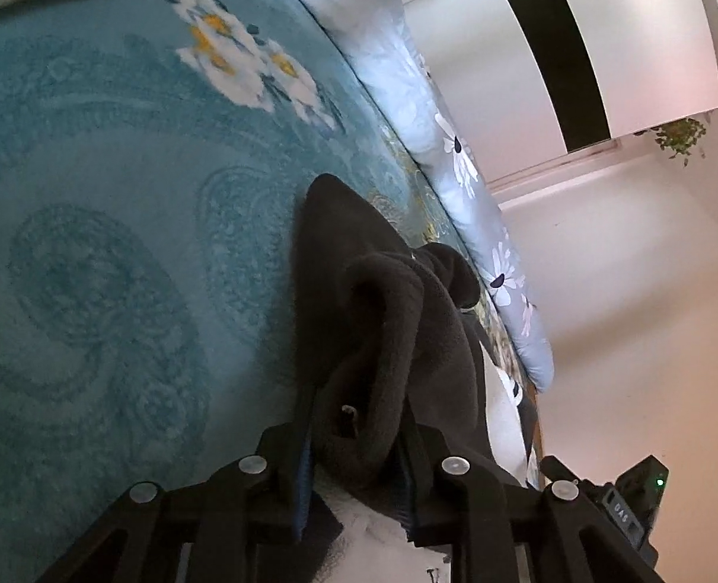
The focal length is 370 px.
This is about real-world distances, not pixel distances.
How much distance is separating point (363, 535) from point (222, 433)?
2.97 inches

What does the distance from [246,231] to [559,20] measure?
5.913 feet

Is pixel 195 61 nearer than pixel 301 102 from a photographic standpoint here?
Yes

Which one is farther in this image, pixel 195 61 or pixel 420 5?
pixel 420 5

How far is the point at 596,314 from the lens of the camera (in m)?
2.067

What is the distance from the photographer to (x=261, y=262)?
15.3 cm

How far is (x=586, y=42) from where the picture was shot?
1.140 m

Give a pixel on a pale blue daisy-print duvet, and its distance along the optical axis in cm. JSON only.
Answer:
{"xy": [435, 119], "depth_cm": 54.0}

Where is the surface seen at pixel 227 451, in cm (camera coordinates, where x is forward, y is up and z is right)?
(10.4, -5.2, -4.2)

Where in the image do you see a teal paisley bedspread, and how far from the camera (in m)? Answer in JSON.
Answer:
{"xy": [61, 262], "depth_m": 0.074}

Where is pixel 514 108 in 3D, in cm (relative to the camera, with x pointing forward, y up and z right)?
(148.7, 88.4, 75.7)

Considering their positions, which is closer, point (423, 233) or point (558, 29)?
point (423, 233)

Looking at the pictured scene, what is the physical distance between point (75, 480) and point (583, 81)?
6.539 feet

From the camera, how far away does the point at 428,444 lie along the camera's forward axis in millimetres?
89

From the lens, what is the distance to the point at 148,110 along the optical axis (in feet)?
0.385

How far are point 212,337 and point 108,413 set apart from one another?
0.048 metres

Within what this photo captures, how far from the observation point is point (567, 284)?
2.357 m

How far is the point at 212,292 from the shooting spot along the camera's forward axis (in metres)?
0.124

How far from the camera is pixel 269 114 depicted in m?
0.203
